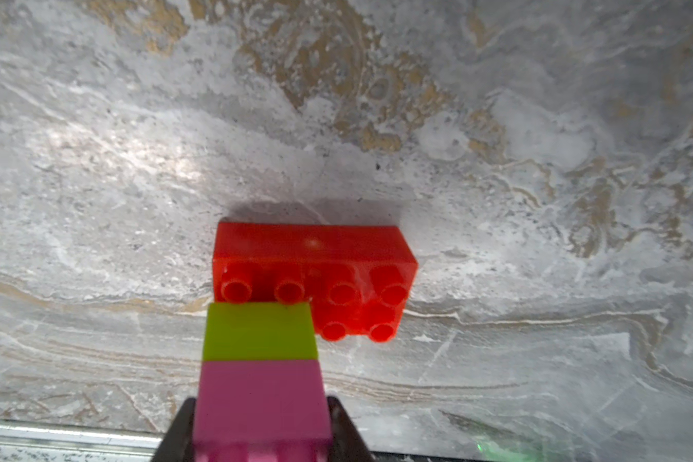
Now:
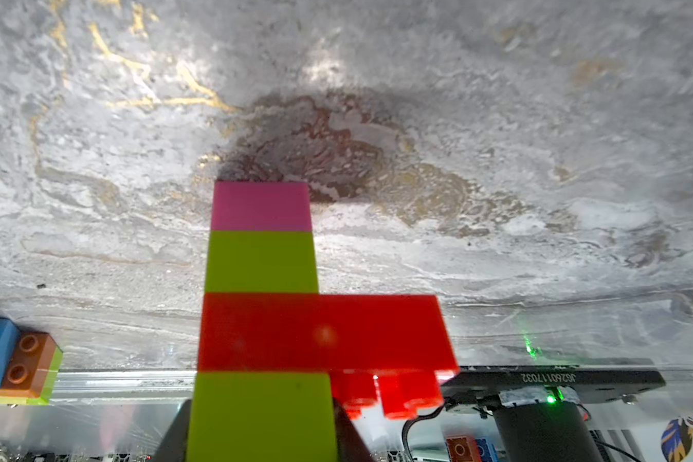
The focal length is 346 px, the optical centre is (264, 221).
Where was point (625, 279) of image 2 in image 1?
[573, 280]
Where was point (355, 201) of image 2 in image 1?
[217, 34]
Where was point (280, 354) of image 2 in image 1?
moved
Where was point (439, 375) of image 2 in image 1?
moved
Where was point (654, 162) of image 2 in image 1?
[580, 29]
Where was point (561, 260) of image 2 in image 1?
[495, 225]
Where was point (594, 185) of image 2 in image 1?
[516, 64]
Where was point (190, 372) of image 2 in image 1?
[14, 429]
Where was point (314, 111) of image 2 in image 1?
out of view
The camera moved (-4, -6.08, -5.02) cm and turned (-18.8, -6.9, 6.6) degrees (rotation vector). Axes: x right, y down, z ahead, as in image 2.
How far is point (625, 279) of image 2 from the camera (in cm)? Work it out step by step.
Match in image 1: (573, 280)
Lens distortion: small
Without the rotation = (573, 280) rotated by (18.8, 6.9, -6.6) degrees = (662, 122)
Disparity in y = 122 - 279 = -157 px
Pixels from centre = 122 - 221 = -99 px
Depth = (focal length × move down - pixels from centre × move ahead) / disparity = (346 × (-6.08) - (-99) × (-5.02)) / (-157) = (-2103.68 - 496.98) / (-157) = -2600.66 / (-157) = 16.6 cm
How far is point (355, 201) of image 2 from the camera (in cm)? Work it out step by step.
Match in image 1: (217, 34)
Lens distortion: small, but non-square pixels can throw off triangulation
Depth by eye ≈ 11.8 cm
